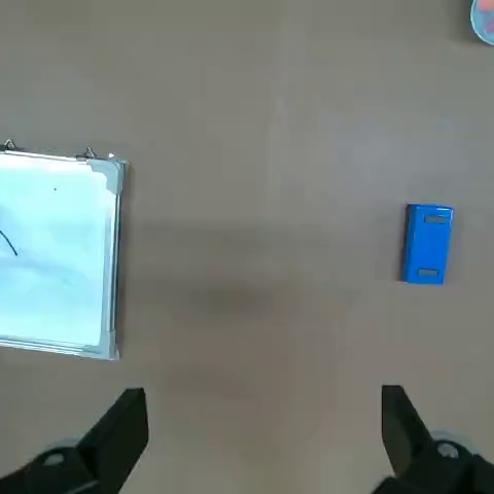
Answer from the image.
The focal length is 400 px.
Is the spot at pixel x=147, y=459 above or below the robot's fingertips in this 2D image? below
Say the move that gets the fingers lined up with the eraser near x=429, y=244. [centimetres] right by 19.6 / up by 1.6
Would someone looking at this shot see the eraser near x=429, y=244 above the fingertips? yes
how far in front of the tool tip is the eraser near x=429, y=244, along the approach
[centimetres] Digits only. 38.7
